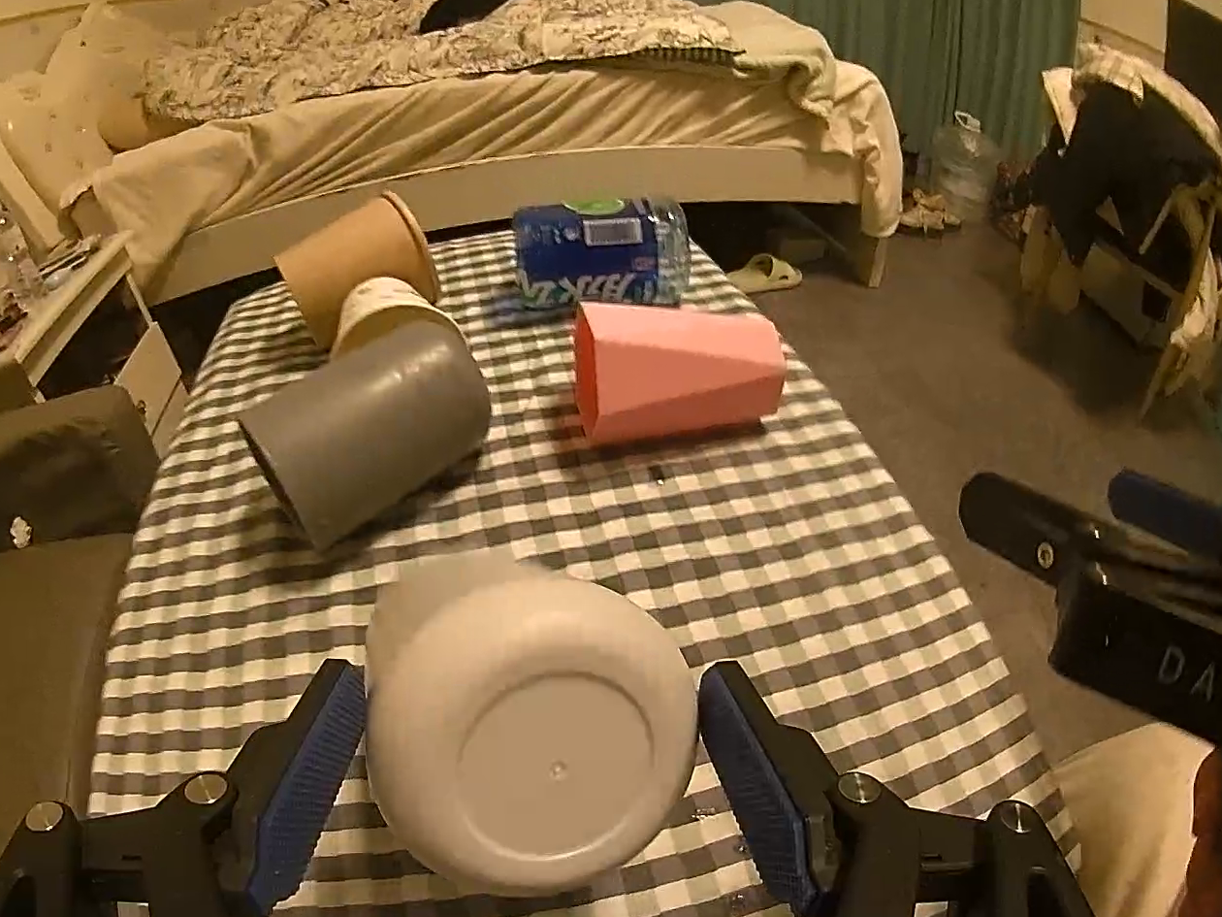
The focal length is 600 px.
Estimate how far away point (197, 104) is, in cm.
100.4
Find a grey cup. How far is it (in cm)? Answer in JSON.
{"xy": [376, 423], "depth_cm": 23.8}
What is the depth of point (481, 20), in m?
1.207
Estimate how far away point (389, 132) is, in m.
0.990
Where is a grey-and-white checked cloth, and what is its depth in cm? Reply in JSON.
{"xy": [781, 554], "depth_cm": 24.2}
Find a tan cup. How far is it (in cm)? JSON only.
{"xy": [376, 239], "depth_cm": 33.1}
